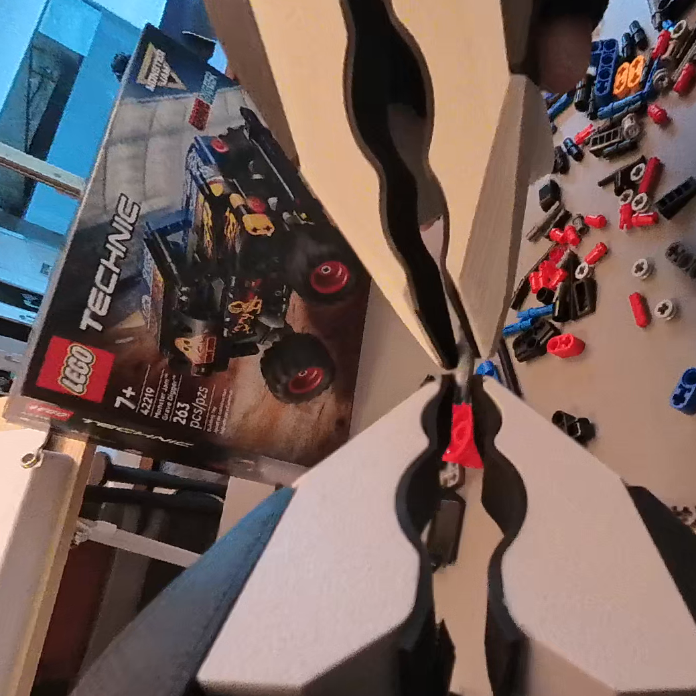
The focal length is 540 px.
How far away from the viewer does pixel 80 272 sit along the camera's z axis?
349 mm

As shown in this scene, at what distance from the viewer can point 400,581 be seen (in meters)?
0.073

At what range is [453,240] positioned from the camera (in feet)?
0.440

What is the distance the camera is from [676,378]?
0.579ft

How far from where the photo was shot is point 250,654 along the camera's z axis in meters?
0.066

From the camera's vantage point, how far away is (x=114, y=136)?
0.388m

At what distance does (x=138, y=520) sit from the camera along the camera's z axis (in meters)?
1.361

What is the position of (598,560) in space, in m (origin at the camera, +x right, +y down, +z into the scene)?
(0.037, 0.031, 0.070)

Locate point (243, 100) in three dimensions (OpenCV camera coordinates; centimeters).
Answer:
(-6.5, -17.0, 44.8)

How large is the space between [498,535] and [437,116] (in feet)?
0.575

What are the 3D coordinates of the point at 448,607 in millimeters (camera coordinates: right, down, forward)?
(49, 127, 242)

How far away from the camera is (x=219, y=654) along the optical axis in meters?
0.067

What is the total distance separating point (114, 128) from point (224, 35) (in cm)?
25.4

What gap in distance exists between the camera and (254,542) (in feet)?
0.278

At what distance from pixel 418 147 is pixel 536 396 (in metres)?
0.126
